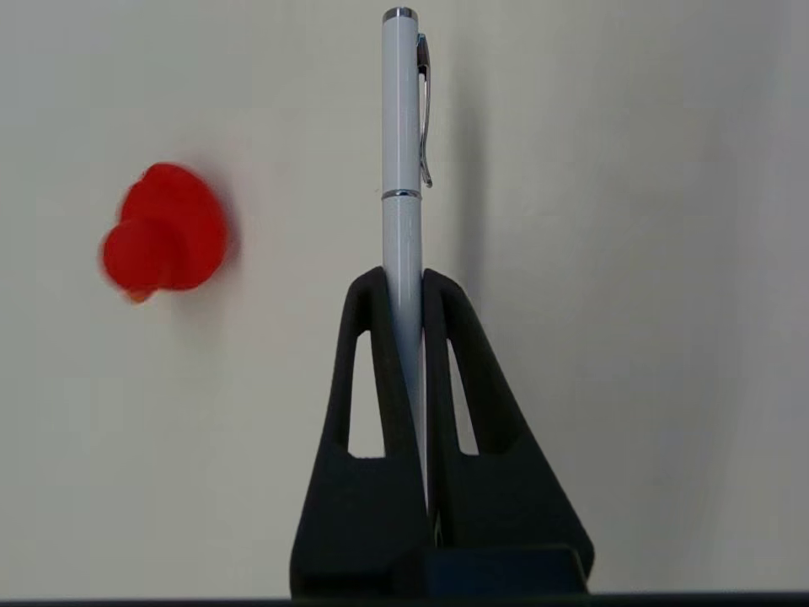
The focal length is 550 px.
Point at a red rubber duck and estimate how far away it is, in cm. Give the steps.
Position in the image: (163, 247)
Edge pixels: (116, 285), (211, 190)
Span in the image = sqrt((211 - 116)**2 + (285 - 190)**2) = 134 px
True span ~ 5.0 cm
Depth = focal length * true span / span in the image = 550 * 5.0 / 134 = 20.5 cm
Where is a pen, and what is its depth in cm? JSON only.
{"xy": [406, 61], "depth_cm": 11.7}
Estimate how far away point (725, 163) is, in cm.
16.9
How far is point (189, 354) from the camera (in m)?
0.244
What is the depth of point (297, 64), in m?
0.202
